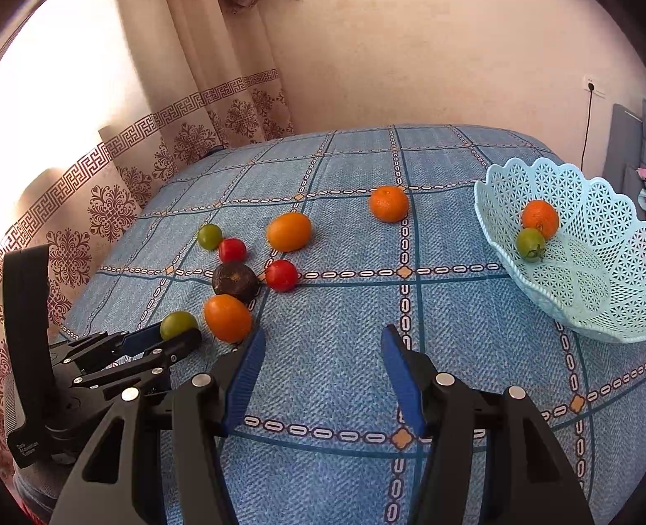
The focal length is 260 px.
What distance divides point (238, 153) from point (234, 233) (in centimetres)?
32.5

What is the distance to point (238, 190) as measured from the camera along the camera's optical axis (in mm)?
358

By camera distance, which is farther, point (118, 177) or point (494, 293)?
point (118, 177)

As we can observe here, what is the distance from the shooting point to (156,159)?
47.5 centimetres

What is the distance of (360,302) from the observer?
0.627 ft

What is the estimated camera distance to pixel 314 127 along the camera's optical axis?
1084mm

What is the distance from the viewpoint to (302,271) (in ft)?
0.75

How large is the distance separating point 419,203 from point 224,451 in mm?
290

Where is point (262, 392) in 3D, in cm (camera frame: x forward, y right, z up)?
(15.5, -4.1, -8.9)

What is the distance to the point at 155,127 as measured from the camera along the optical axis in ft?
1.46

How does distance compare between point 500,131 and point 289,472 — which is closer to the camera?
point 289,472

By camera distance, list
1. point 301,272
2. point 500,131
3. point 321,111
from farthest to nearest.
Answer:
point 321,111
point 500,131
point 301,272

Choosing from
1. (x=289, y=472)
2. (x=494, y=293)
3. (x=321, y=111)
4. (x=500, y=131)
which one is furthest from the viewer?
(x=321, y=111)

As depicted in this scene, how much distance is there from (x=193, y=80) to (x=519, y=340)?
0.82 metres

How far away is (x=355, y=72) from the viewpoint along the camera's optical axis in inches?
33.42

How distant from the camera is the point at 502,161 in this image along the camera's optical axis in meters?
0.27

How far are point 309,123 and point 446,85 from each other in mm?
647

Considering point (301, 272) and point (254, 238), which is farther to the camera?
point (254, 238)

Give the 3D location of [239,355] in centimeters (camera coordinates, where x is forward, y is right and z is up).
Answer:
(9.2, -3.3, -3.6)

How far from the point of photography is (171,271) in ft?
0.85

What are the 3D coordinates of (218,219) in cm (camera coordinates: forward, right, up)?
(31.6, -13.8, 5.8)

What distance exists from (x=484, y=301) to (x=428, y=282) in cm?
4.8

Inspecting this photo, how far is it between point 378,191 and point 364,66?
95.1 cm
